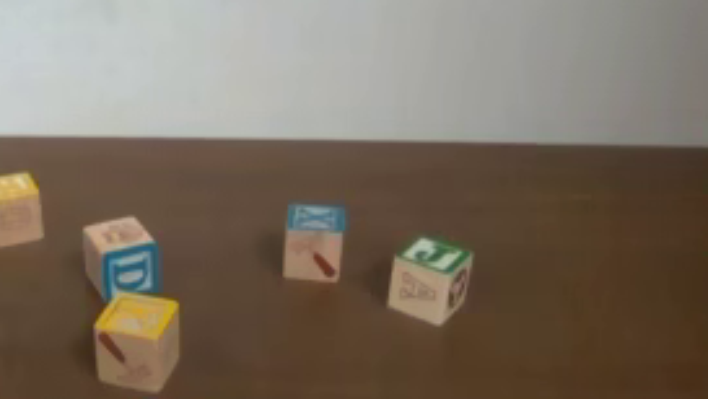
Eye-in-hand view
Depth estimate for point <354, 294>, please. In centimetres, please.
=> I'd say 45.4 cm.
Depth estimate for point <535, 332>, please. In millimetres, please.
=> Maybe 439 mm.
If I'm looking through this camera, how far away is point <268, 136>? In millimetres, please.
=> About 632 mm from the camera.
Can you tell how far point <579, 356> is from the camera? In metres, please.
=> It's 0.425 m away.
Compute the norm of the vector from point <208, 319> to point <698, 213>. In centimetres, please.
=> approx 33.3 cm
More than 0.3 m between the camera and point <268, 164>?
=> yes
